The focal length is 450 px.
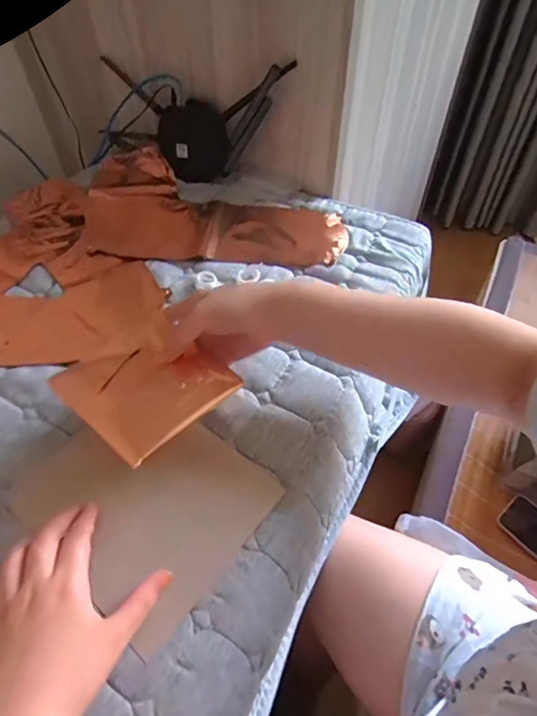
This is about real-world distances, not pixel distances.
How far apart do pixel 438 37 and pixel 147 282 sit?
820mm

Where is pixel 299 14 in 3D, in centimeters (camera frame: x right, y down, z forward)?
(3.8, -41.2, 53.8)

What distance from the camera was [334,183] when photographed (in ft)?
2.221

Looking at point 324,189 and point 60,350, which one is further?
point 324,189

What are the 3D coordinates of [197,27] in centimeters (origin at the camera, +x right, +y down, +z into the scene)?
(-9.6, -44.7, 60.7)

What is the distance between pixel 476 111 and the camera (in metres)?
1.324

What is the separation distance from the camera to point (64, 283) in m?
0.567

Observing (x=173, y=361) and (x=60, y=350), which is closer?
(x=173, y=361)

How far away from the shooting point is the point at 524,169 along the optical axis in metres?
1.418

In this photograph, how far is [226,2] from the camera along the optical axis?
0.563 metres

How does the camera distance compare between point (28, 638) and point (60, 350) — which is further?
point (60, 350)

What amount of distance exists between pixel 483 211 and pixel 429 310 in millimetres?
1487

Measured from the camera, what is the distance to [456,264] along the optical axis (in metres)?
1.502

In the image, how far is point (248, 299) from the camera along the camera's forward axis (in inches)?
15.77

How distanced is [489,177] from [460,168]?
10.7 centimetres

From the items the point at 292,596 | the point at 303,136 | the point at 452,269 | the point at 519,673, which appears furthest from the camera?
the point at 452,269

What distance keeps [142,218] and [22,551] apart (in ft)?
1.577

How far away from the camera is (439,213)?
163.7 cm

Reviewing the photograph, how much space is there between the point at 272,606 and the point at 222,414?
0.176 metres

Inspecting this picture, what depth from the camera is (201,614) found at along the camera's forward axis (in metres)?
0.344

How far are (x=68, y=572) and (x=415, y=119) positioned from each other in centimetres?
105.7

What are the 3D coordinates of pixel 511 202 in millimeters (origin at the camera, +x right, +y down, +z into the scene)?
(846, -543, 1562)

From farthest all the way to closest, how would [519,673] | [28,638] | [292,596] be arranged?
[292,596], [28,638], [519,673]
